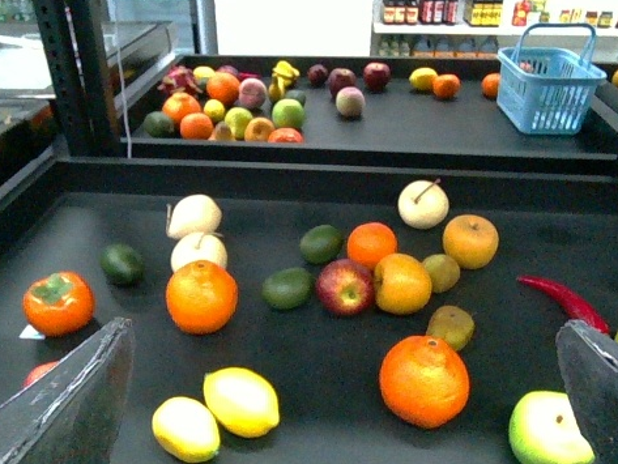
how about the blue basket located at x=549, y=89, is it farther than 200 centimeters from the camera no
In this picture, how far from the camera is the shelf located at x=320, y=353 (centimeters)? 68.6 centimeters
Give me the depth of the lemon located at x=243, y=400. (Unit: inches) 22.3 inches
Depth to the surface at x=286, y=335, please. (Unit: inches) 28.2 inches
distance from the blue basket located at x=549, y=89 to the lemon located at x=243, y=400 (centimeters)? 116.4 centimeters
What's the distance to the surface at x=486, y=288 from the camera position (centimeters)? 80.6 centimeters
